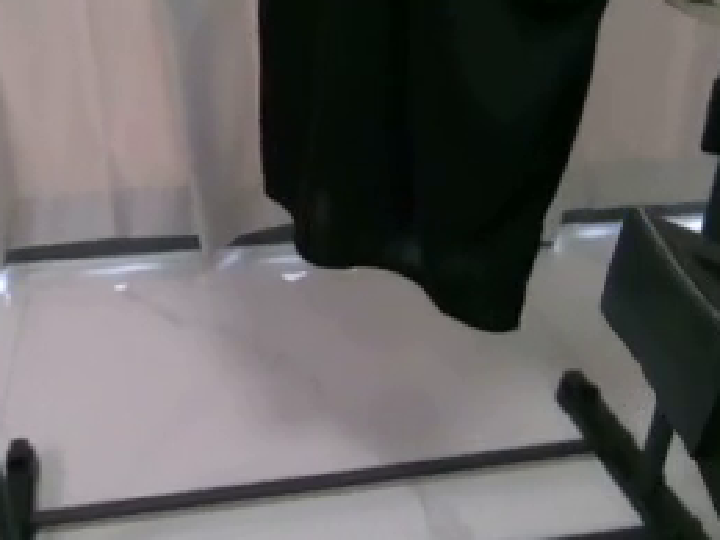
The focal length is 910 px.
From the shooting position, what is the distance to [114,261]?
150.1cm

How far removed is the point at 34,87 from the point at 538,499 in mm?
972

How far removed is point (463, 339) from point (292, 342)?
251mm

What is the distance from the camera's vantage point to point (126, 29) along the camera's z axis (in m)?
1.39

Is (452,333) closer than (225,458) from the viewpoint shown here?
No

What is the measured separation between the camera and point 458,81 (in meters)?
0.71

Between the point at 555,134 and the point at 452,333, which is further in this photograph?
the point at 452,333

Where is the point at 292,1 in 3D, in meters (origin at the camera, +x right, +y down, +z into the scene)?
(-0.061, -0.237, 0.792)

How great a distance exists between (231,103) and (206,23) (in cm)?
13.9

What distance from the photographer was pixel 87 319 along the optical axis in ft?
4.49

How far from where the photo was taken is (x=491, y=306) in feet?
2.69

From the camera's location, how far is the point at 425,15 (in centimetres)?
71.5

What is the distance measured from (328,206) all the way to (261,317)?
59.1 cm

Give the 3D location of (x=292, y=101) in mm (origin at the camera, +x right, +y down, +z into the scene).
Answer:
(-65, -157, 838)

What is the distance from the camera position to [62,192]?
1.48 metres

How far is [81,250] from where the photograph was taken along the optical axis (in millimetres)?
1503

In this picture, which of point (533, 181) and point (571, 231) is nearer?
point (533, 181)

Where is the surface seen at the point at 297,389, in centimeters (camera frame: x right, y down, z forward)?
(-8.9, 16.5, 125.0)

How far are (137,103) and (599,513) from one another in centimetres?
91.6

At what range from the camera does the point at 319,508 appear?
41.77 inches

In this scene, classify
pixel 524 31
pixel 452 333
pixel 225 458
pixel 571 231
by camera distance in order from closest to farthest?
1. pixel 524 31
2. pixel 225 458
3. pixel 452 333
4. pixel 571 231

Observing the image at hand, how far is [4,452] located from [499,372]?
0.68 meters

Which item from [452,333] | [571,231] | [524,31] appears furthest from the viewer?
[571,231]
